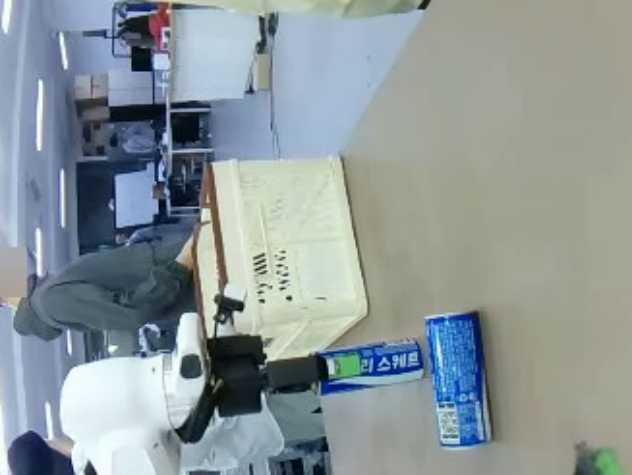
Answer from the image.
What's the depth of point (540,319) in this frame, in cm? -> It's 56.2 centimeters away.
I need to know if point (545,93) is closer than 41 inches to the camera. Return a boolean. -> True
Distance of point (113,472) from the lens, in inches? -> The camera is 27.7 inches from point (113,472).
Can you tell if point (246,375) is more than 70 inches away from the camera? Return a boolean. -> False
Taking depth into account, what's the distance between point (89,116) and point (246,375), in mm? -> About 4738 millimeters, straight-line.
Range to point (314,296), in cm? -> Point (314,296) sits about 96.9 centimeters away.
